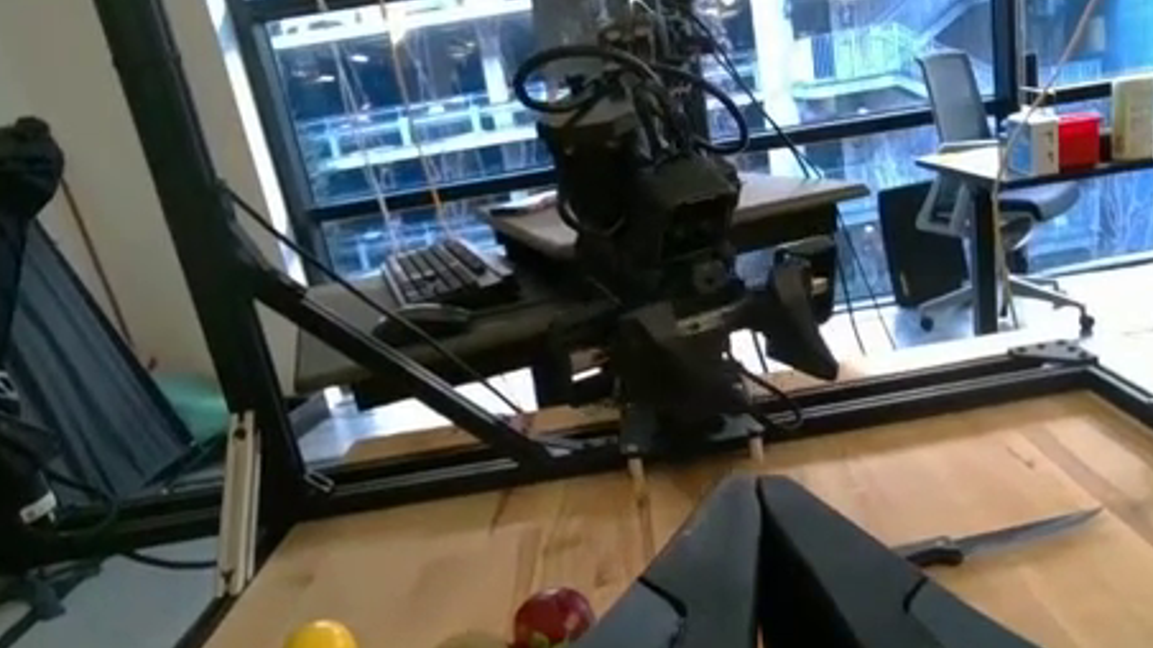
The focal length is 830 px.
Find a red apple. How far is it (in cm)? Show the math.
Pixel: (554, 618)
Edges: (513, 647), (583, 596)
Span in the image = √((583 − 513)² + (647 − 596)²) = 87 px
Actual span ≈ 4.8 cm
Depth = focal length × actual span / span in the image = 830 × 4.8 / 87 = 45.8 cm
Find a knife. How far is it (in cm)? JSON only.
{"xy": [945, 552], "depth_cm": 52.5}
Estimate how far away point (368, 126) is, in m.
3.396
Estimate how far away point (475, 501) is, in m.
0.712
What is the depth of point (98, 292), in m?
3.131
